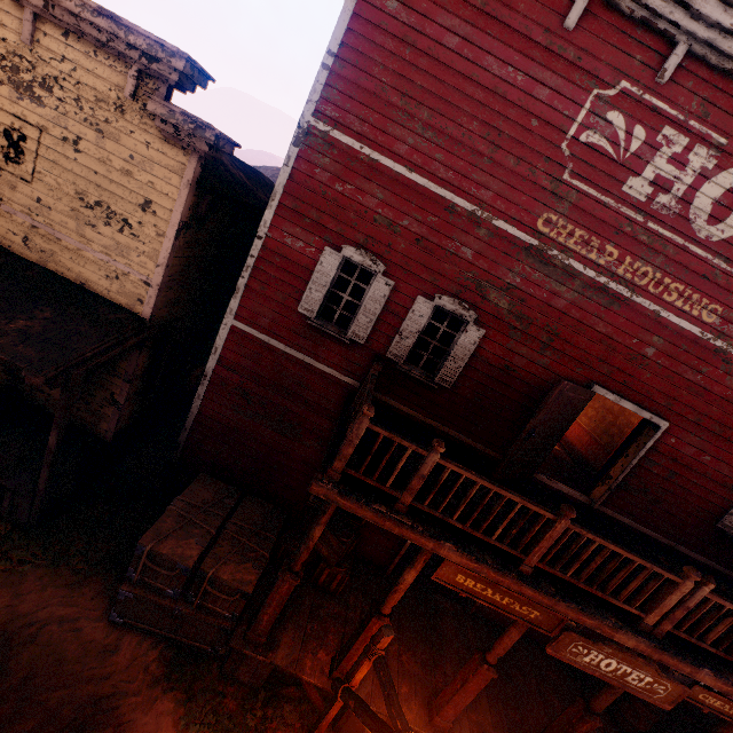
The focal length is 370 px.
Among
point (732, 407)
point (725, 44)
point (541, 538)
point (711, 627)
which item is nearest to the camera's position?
point (541, 538)

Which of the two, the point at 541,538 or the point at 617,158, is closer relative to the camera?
the point at 541,538

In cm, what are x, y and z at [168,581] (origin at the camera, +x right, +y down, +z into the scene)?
(-341, 370, 632)

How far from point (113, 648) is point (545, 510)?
7.32m

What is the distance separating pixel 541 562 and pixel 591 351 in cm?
418

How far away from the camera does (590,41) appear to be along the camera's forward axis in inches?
227

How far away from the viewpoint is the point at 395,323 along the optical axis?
7.30 m

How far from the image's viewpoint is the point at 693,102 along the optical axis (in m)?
5.86

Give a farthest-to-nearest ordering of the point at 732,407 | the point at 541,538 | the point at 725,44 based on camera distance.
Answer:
the point at 732,407 > the point at 725,44 > the point at 541,538

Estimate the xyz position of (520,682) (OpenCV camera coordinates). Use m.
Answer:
(3.39, 6.95, 8.07)

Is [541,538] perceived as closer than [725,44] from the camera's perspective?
Yes

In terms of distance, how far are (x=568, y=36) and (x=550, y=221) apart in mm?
2725

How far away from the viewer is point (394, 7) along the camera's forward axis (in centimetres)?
586

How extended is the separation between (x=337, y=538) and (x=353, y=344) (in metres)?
4.03

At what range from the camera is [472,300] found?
7047 millimetres

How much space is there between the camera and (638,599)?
4977 mm

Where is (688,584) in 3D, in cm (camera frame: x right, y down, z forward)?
(421, 285, 478)

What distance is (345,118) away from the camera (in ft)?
20.9

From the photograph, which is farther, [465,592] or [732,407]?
[732,407]

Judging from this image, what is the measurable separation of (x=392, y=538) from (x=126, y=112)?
402 inches

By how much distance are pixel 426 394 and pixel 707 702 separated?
6.06m

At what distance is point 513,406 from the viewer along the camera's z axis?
24.9 ft

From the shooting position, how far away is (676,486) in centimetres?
778
